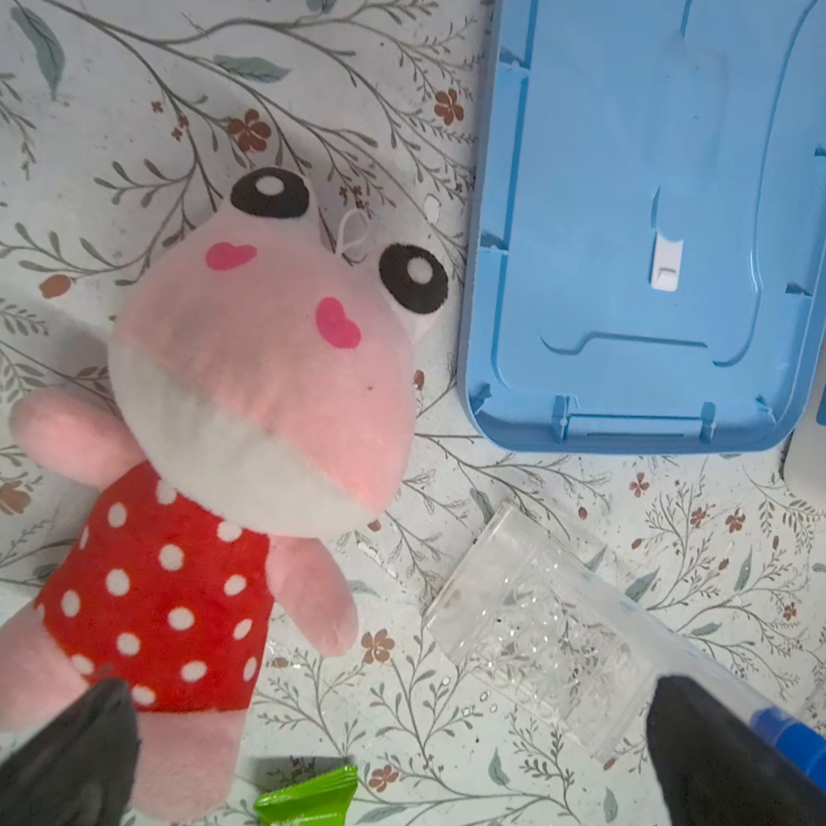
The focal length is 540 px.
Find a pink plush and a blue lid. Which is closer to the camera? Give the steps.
Pink plush: pixel (254, 457), depth ≈ 16.6 cm
Blue lid: pixel (678, 107), depth ≈ 28.4 cm
Depths: 16.6 < 28.4
Closer: pink plush
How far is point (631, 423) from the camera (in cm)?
31.1
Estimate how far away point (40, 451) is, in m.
0.183
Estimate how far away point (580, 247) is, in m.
0.280
